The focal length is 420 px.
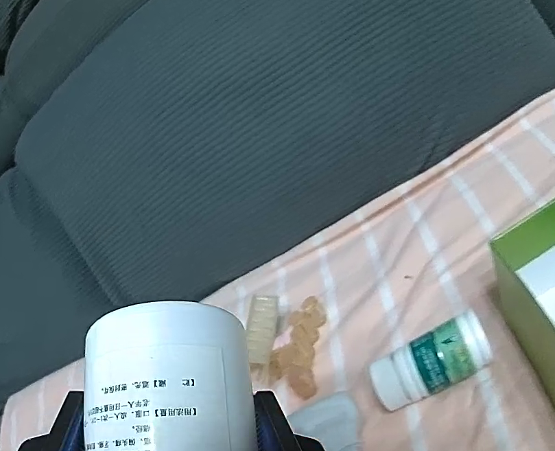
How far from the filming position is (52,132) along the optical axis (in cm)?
51.1

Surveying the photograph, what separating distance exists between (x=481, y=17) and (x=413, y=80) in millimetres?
127

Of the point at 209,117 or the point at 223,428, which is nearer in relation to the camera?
the point at 223,428

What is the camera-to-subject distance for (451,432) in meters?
0.24

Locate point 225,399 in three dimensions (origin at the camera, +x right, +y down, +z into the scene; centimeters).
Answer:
(-1.1, 4.1, 9.3)

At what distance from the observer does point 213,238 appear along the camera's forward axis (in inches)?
20.18

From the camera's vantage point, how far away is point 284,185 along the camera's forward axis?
47.3cm

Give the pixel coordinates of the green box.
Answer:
[542,318]

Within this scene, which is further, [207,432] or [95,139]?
[95,139]

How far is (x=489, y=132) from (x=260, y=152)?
0.871ft

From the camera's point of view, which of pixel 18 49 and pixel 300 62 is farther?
pixel 18 49

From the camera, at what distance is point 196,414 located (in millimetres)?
87

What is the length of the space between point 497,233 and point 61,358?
24.07 inches

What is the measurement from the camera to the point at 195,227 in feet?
1.67

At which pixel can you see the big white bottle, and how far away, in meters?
(166, 425), 0.083 meters

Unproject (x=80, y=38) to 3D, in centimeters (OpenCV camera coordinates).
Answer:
(-27.6, -29.7, 55.1)

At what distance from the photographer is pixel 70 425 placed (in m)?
0.08

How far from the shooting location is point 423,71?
417mm

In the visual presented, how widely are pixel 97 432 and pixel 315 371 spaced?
297mm
